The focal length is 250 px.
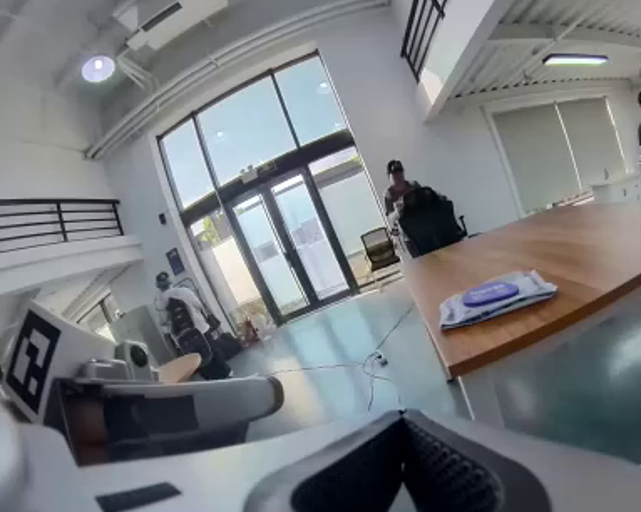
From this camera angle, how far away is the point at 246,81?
430.5 cm

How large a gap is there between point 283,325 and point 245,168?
2.790m

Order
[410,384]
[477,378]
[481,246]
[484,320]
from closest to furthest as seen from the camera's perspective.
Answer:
[477,378] → [484,320] → [481,246] → [410,384]

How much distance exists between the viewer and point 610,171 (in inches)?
104.65

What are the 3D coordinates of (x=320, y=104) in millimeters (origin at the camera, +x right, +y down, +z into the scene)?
(-112, -2554, 4127)

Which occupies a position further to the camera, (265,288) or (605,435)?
(265,288)

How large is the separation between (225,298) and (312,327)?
1.995 m

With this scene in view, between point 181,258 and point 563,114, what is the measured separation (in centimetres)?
725.9

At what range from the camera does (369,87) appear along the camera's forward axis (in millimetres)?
3669

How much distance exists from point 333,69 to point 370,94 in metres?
0.758

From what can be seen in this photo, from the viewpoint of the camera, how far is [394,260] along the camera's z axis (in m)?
4.027

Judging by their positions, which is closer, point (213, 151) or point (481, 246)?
point (481, 246)

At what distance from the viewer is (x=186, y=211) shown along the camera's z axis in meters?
4.809

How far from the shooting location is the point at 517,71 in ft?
8.243

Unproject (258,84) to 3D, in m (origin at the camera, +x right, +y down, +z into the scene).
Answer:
(-1.234, -3.014, 4.287)

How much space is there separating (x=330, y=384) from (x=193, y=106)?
5.092m

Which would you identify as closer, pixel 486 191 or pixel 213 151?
pixel 486 191

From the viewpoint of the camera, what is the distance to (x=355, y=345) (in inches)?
93.89

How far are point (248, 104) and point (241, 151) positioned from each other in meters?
0.846

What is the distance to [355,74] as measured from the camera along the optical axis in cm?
369.1

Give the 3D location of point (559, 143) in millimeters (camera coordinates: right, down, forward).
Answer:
(3955, -2207, 3001)

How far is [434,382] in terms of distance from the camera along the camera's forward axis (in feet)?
4.254

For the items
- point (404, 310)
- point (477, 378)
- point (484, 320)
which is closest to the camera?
point (477, 378)
